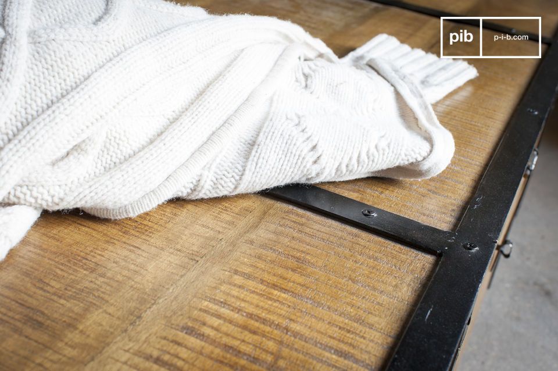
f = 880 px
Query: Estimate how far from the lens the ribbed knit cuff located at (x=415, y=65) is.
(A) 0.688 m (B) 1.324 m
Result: (A)
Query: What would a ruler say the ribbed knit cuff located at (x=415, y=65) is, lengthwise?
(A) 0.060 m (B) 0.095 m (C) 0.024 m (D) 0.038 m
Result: (B)
